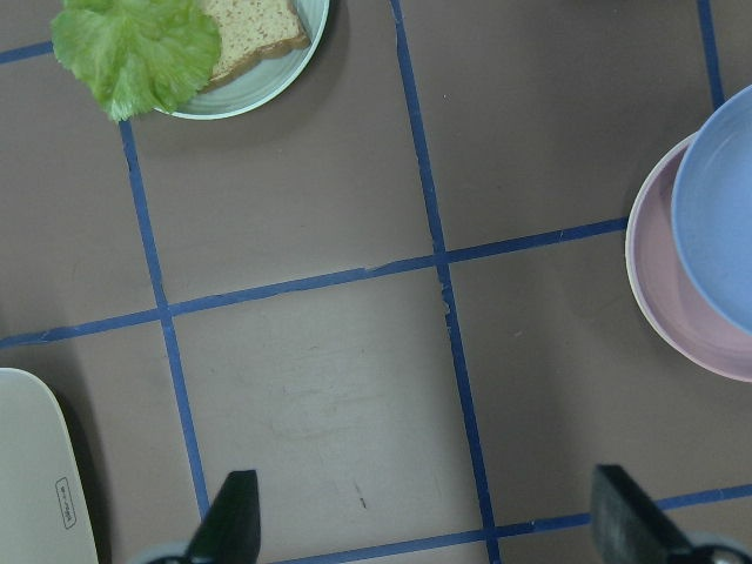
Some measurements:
Distance from the claw tips to the blue plate at column 711, row 205 is estimated at 0.392 m.
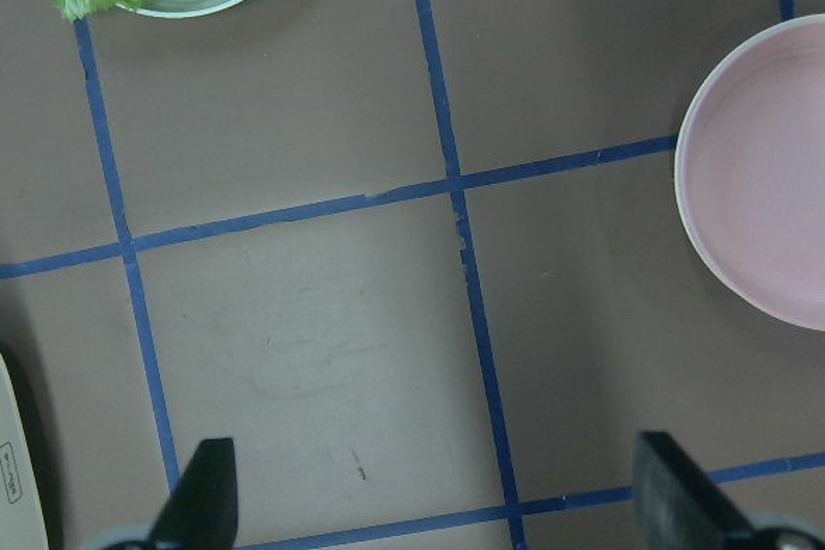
Distance from the claw tips to the plate at column 751, row 136 is estimated at 0.383 m.
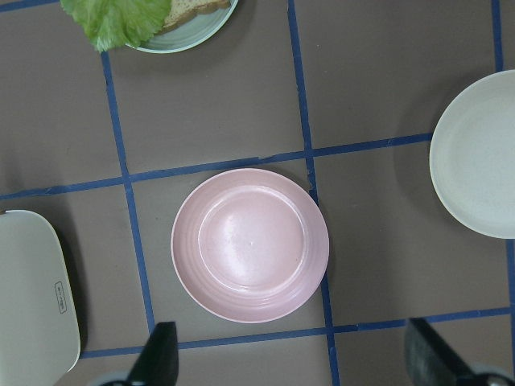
Distance from the claw tips to the plate at column 251, row 239 is estimated at 0.338 m.
